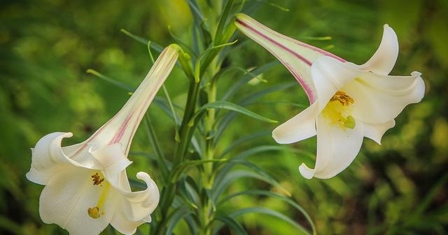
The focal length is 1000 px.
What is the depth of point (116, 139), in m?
0.74
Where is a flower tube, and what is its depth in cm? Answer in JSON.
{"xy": [339, 95], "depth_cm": 80.0}
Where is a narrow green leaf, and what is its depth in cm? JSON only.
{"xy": [234, 109], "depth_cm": 77.9}
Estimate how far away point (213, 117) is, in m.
0.91
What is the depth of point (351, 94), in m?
0.80
